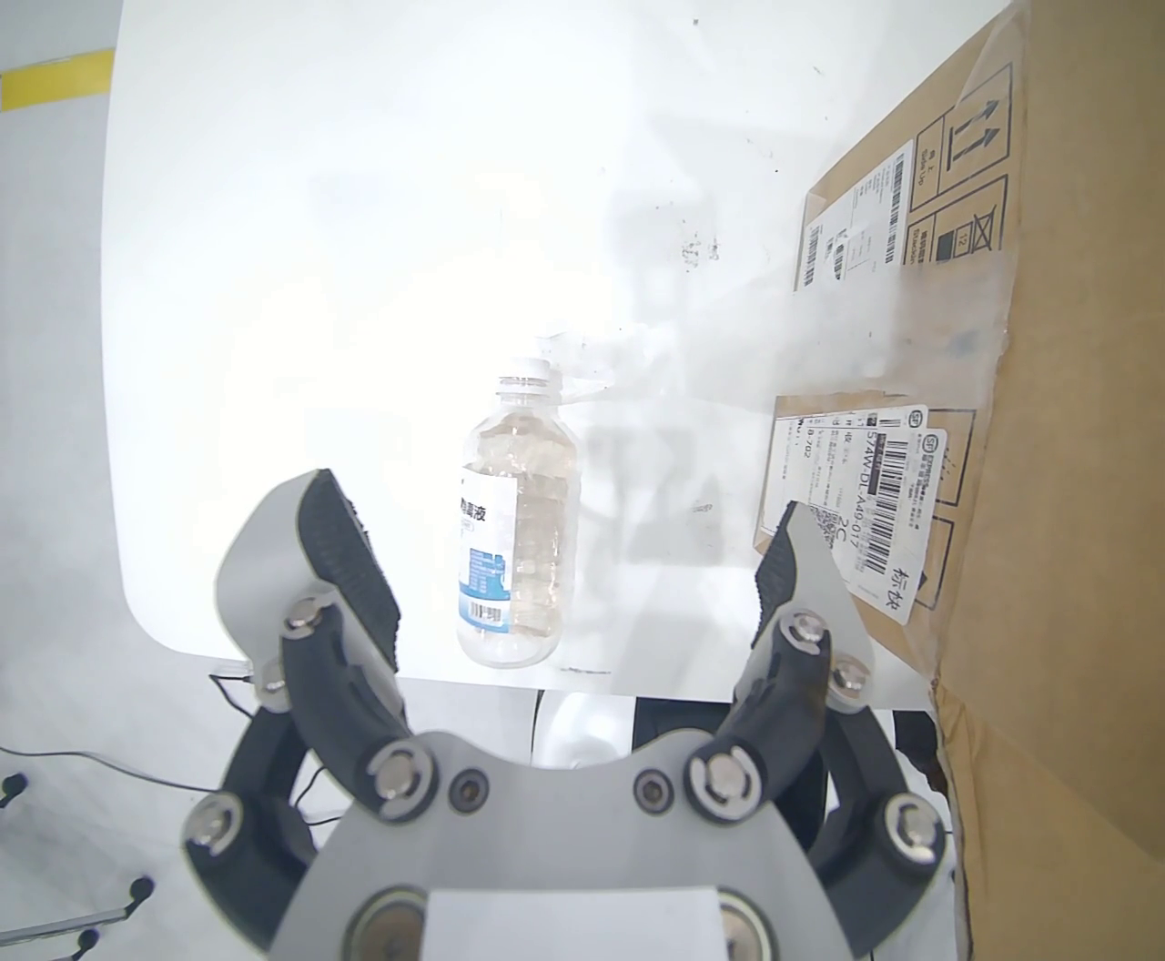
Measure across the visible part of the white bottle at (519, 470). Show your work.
Real span ~ 18.2 cm
Endpoints: (514, 666), (522, 357)
Span in pixels = sqrt((522 - 514)**2 + (666 - 357)**2) = 309 px
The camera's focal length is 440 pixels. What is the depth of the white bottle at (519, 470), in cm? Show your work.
Distance = focal length * real span / span in pixels = 440 * 18.2 / 309 = 25.9 cm
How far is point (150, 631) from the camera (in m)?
0.323
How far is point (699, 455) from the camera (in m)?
0.296
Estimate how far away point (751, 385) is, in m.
0.288
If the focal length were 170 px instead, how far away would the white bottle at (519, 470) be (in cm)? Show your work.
Distance = focal length * real span / span in pixels = 170 * 18.2 / 309 = 10.0 cm
